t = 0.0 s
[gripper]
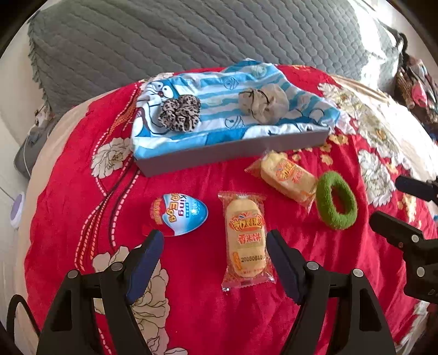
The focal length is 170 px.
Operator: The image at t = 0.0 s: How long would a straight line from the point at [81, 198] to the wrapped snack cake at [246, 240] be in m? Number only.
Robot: 0.256
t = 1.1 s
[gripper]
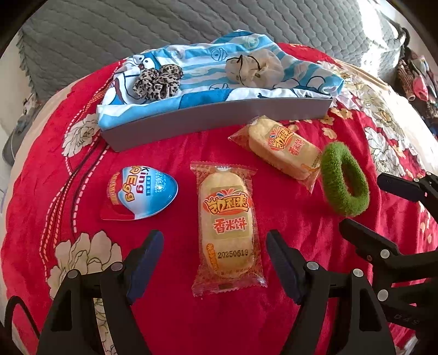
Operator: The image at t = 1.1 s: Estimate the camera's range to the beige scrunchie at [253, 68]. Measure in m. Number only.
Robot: 0.197
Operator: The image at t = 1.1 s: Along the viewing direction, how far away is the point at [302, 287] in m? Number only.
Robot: 0.061
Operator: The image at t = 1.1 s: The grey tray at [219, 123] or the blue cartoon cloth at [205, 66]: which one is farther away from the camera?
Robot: blue cartoon cloth
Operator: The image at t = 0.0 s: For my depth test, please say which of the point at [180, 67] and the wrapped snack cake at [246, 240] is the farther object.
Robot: point at [180, 67]
